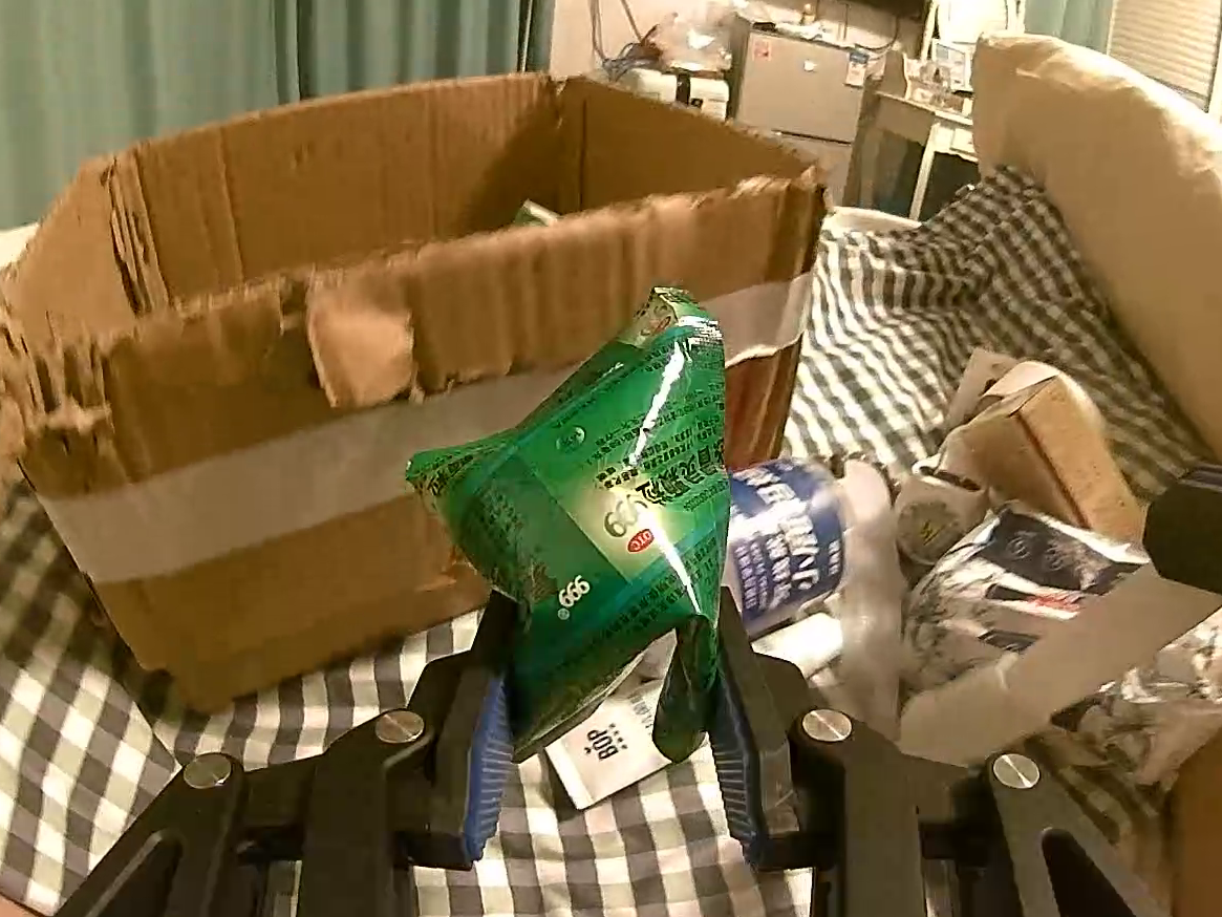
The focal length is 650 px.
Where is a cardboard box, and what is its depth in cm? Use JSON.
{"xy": [233, 332], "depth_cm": 11.1}
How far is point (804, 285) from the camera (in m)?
0.22
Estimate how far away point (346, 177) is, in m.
0.31
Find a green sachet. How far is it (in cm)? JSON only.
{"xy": [594, 511], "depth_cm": 9.4}
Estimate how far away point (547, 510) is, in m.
0.10
